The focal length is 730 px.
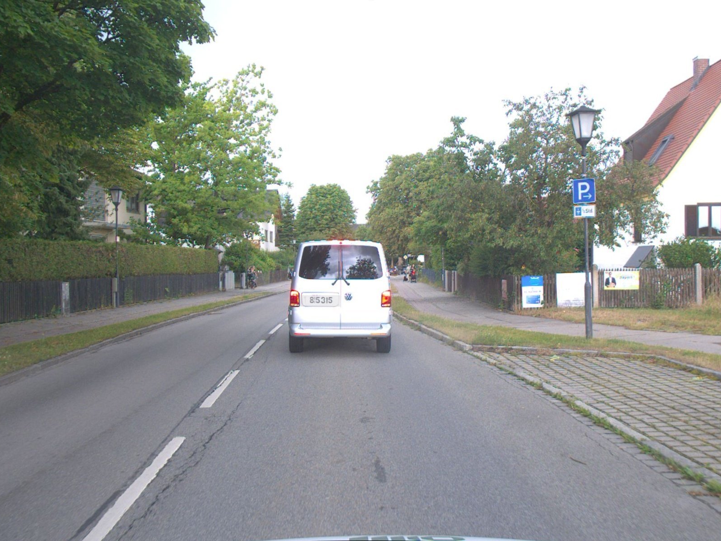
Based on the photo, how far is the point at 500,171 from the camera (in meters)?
20.6

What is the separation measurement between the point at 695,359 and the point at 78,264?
1900 centimetres

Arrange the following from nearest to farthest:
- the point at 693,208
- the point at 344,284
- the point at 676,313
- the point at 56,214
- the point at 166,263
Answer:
the point at 344,284
the point at 676,313
the point at 56,214
the point at 693,208
the point at 166,263

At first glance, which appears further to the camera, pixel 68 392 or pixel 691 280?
pixel 691 280

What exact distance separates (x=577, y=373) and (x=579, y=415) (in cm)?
298

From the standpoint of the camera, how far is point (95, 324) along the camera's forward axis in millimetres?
20822

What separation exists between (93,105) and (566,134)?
12.7 metres

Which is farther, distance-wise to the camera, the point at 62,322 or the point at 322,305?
the point at 62,322

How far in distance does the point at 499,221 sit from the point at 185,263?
18175 millimetres

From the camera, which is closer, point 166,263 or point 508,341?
point 508,341

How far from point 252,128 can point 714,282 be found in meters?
28.8

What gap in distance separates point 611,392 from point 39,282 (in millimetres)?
17281

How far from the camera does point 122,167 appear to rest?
27.6m

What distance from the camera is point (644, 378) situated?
9.89m

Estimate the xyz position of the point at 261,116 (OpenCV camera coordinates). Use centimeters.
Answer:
(-572, -851, 4220)

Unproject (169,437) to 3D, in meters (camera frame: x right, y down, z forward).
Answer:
(-1.79, 1.49, 6.83)

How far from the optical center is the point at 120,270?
26.9 m

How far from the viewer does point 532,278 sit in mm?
20821

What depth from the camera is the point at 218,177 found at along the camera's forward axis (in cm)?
3854

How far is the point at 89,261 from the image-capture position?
24164mm

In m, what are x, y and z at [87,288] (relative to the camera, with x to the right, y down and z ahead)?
(-9.10, 0.58, 24.33)

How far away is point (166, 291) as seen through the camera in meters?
32.5

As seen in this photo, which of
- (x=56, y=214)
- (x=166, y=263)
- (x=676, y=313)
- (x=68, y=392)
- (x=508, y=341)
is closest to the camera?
(x=68, y=392)
